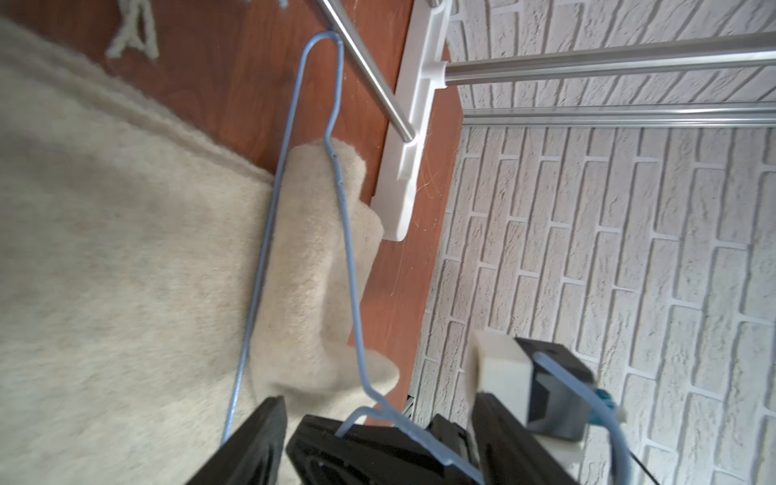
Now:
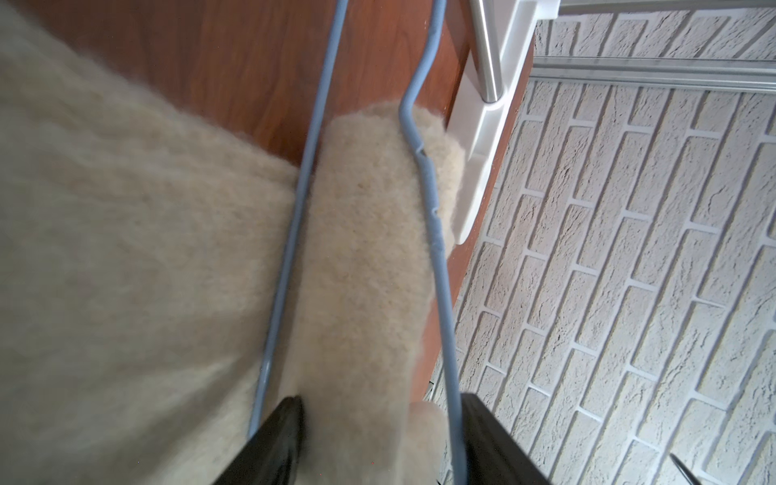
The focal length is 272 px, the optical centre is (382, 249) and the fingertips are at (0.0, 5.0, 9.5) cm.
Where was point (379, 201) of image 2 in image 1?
[313, 183]
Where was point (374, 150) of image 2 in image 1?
[312, 161]
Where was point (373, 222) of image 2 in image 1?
[309, 193]
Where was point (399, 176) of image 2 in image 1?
[324, 171]
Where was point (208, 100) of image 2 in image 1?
[228, 139]
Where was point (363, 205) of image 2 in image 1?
[305, 186]
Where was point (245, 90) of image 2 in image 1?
[244, 136]
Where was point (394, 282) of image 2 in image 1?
[319, 219]
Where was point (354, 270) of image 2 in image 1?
[299, 215]
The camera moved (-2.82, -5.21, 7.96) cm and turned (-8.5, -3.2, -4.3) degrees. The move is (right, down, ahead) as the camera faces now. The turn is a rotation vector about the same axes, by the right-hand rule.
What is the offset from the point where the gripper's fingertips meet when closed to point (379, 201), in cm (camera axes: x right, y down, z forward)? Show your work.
In image 1: (313, 183)
Lens distortion: small
Corrected for the turn = (313, 183) rotated by (8.5, 3.2, 4.3) degrees = (333, 135)
Disparity in y = 135 - 201 = -66 px
Pixels from centre = 135 - 249 = -114 px
Depth = (focal length * move down - pixels from centre * move ahead) / disparity = (272 * (-5.21) - (-114) * 7.96) / (-66) = (-1417.12 - (-907.44)) / (-66) = -509.68 / (-66) = 7.7 cm
Right of the camera = (x - centre x) * depth / focal length = (379 - 382) * 7.7 / 272 = -0.1 cm
Down from the camera = (y - centre y) * depth / focal length = (201 - 249) * 7.7 / 272 = -1.4 cm
From the fingertips = (right, down, depth) - fingertips = (-0.1, -1.4, 7.7) - (0.0, 5.0, 9.5) = (-0.1, -6.4, -1.8) cm
Would closing now pinch that exact spot? no
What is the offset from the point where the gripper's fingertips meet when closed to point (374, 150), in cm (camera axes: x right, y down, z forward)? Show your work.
In image 1: (312, 161)
Lens distortion: small
Corrected for the turn = (312, 161) rotated by (8.5, 3.2, 4.3) degrees = (333, 110)
Disparity in x = 333 - 374 = -41 px
Pixels from centre = 333 - 382 = -49 px
Depth = (focal length * move right - pixels from centre * move ahead) / disparity = (272 * (-2.82) - (-49) * 7.96) / (-41) = (-767.04 - (-390.04)) / (-41) = -377 / (-41) = 9.2 cm
Right of the camera ~ -0.3 cm
Down from the camera ~ -3.1 cm
From the fingertips = (right, down, depth) - fingertips = (-0.3, -3.1, 9.2) - (0.0, 5.0, 9.5) = (-0.3, -8.1, -0.3) cm
Would closing now pinch that exact spot? no
